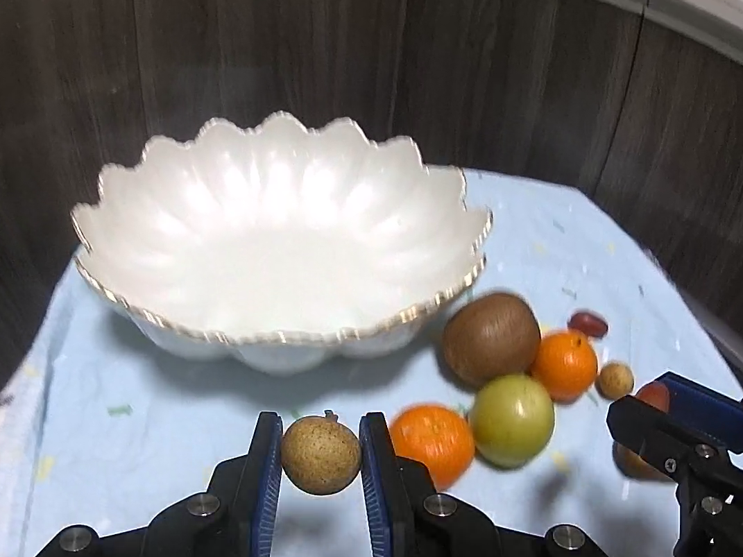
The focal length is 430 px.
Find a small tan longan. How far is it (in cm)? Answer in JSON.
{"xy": [321, 455], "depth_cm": 11.1}
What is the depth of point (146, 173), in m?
0.321
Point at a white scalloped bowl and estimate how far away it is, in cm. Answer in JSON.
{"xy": [280, 251], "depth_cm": 33.2}
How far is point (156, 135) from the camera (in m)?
0.474
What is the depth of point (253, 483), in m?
0.087
